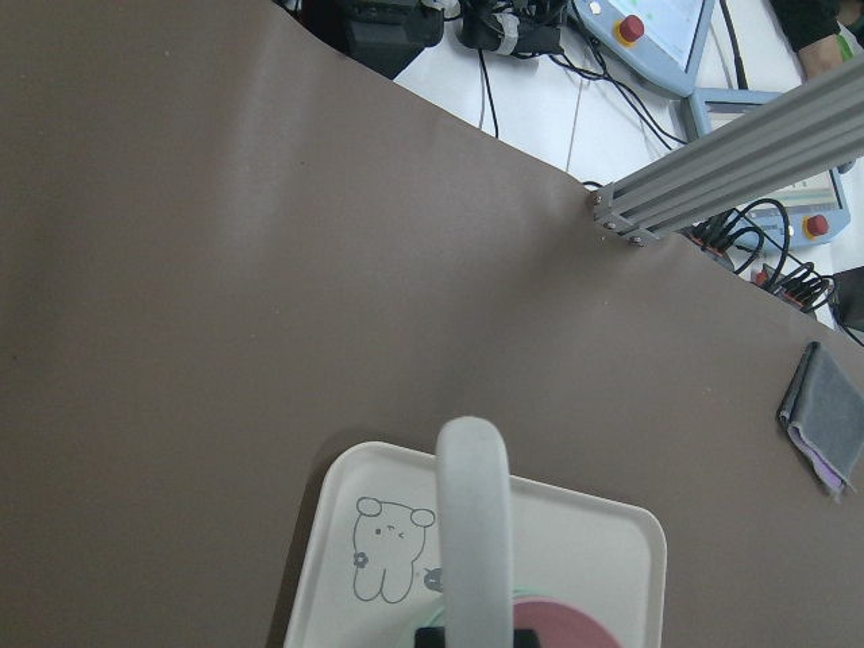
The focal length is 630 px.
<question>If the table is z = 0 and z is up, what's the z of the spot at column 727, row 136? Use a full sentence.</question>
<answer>Relative to the table, the height of the spot at column 727, row 136 is 14.3 centimetres.</answer>
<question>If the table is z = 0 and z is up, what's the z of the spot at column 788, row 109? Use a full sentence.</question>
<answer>The spot at column 788, row 109 is 18.9 centimetres above the table.</answer>
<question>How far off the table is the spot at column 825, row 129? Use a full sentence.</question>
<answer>Relative to the table, the height of the spot at column 825, row 129 is 20.2 centimetres.</answer>
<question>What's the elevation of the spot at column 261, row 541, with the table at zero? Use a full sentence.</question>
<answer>Relative to the table, the height of the spot at column 261, row 541 is 0.0 centimetres.</answer>
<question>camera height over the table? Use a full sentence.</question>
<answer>The camera is 40.2 centimetres above the table.</answer>
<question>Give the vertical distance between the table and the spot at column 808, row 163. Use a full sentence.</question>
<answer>Relative to the table, the height of the spot at column 808, row 163 is 17.5 centimetres.</answer>
